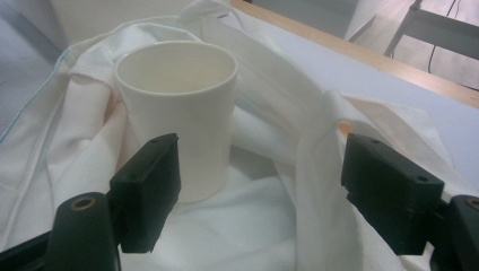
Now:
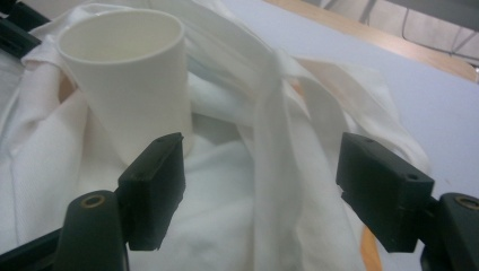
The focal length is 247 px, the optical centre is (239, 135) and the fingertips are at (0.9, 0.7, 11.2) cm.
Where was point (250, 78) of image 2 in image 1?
[293, 115]
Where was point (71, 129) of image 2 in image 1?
[112, 150]
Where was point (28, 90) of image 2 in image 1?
[75, 107]
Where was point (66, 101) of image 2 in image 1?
[108, 122]
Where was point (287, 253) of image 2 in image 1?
out of view
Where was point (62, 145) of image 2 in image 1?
[102, 166]
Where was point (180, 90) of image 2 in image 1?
[225, 124]
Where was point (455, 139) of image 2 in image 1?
out of view
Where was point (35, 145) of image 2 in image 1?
[76, 164]
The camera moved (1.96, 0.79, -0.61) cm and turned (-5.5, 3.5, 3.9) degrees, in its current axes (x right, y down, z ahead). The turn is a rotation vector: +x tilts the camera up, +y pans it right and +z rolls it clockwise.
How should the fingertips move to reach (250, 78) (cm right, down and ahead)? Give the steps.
In image 1: (293, 115)
Lens distortion: small
Without the rotation = (293, 115) rotated by (5.5, -3.5, -3.9) degrees = (276, 88)
Disparity in x = 276 - 250 = 26 px
Pixels from centre = 276 - 239 = 37 px
Depth = (focal length * move right - pixels from centre * move ahead) / disparity = (247 * 1.96 - 37 * (-0.61)) / 26 = (484.12 - (-22.57)) / 26 = 506.69 / 26 = 19.5 cm
Right of the camera = (x - centre x) * depth / focal length = (250 - 239) * 19.5 / 247 = 0.9 cm
Down from the camera = (y - centre y) * depth / focal length = (78 - 135) * 19.5 / 247 = -4.5 cm
Offset = (right, down, depth) - fingertips = (0.9, -4.5, 19.5) - (0.9, 0.7, 11.2) = (0.0, -5.2, 8.3) cm
If I closed now, would that point be between the fingertips? no
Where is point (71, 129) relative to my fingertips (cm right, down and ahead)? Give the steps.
In image 1: (112, 150)
Lens distortion: small
Without the rotation = (112, 150) rotated by (5.5, -3.5, -3.9) degrees = (93, 136)
Disparity in x = 93 - 71 = 22 px
Pixels from centre = 93 - 239 = -146 px
Depth = (focal length * move right - pixels from centre * move ahead) / disparity = (247 * 1.96 - (-146) * (-0.61)) / 22 = (484.12 - 89.06) / 22 = 395.06 / 22 = 18.0 cm
Right of the camera = (x - centre x) * depth / focal length = (71 - 239) * 18.0 / 247 = -12.2 cm
Down from the camera = (y - centre y) * depth / focal length = (129 - 135) * 18.0 / 247 = -0.4 cm
Offset = (right, down, depth) - fingertips = (-12.2, -0.4, 18.0) - (0.9, 0.7, 11.2) = (-13.1, -1.1, 6.8) cm
If I closed now, would that point be between the fingertips? no
